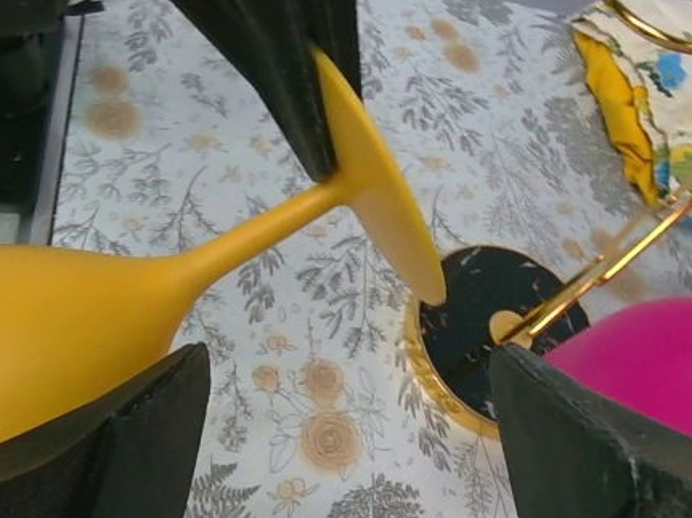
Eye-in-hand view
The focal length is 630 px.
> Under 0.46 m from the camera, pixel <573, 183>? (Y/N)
N
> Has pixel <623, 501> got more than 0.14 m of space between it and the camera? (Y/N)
N
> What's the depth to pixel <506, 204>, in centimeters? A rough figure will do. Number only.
56
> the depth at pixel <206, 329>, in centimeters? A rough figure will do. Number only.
42
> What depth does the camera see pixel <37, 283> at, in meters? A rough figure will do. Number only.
0.14
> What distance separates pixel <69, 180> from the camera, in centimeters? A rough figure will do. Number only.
45
